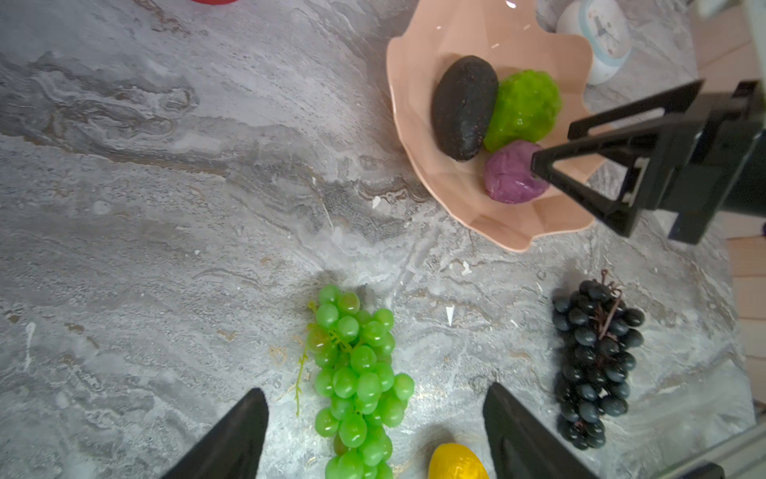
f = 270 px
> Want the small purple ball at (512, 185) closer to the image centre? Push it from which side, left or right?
right
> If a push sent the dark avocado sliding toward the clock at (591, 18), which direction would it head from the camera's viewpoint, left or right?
right
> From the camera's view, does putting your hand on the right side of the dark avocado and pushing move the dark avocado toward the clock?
no
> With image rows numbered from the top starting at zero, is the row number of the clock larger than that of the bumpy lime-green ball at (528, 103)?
no
